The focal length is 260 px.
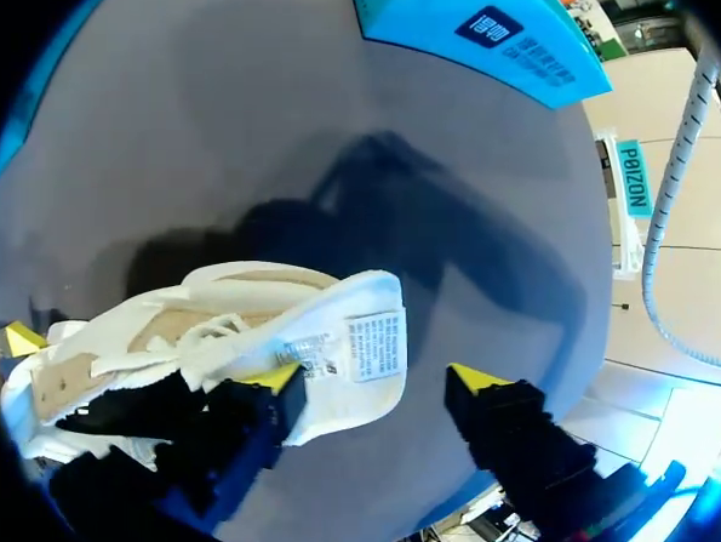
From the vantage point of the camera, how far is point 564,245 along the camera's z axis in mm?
292

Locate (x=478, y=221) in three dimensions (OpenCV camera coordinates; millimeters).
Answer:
(110, -47, 220)

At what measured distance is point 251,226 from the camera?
15.4 cm

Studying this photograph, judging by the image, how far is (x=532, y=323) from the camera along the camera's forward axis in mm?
267

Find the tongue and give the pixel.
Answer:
(366,342)

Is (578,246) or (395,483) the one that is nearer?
(395,483)

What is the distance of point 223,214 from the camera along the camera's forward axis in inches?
5.76

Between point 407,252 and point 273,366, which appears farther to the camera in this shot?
point 407,252

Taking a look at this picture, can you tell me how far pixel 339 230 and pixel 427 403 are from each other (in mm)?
174

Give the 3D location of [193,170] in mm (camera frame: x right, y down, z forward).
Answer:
(-114, -67, 135)

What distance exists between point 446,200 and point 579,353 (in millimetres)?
459

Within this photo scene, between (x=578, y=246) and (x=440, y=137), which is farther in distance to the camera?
(x=578, y=246)

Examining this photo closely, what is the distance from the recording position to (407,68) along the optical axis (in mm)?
185

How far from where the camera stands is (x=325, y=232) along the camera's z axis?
171 millimetres

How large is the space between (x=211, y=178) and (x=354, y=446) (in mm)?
240

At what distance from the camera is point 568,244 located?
0.30 meters

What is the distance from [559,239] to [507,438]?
1.127ft

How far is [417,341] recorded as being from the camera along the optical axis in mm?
203
